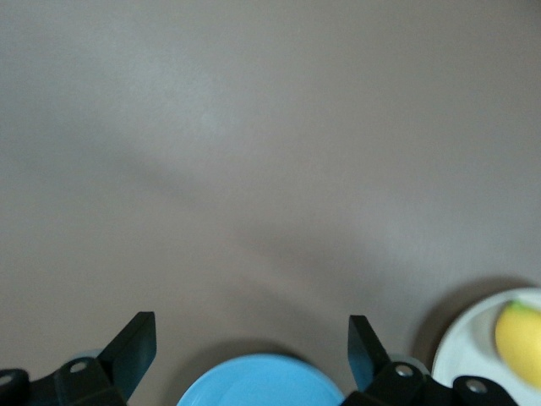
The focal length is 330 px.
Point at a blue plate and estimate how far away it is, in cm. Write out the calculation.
Pixel: (262, 380)
Edge pixels: (197, 380), (330, 380)
Size in pixels = 330 - 197 = 133 px
Real size ≈ 14.1 cm
Depth = focal length · real size / size in pixels = 330 · 14.1 / 133 = 35.0 cm
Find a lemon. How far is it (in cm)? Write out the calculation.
Pixel: (519, 320)
Edge pixels: (518, 301), (518, 375)
Size in pixels = 375 - 301 = 74 px
Real size ≈ 7.0 cm
Depth = focal length · real size / size in pixels = 330 · 7.0 / 74 = 31.2 cm
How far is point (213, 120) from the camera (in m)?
0.338
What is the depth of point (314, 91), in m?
0.337
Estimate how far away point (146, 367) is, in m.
0.143
